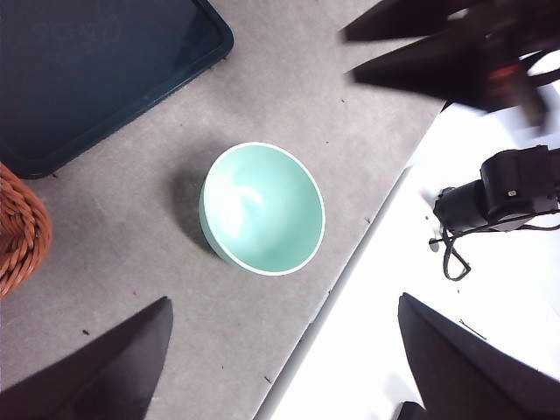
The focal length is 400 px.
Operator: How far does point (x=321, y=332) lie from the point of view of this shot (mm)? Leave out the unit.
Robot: 399
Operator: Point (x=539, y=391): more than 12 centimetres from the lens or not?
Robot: no
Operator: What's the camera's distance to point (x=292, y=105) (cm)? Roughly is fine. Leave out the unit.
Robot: 47
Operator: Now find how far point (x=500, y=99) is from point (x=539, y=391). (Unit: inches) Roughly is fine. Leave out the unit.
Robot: 7
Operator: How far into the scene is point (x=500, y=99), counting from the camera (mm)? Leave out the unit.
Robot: 212
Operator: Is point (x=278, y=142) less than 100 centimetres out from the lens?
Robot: yes
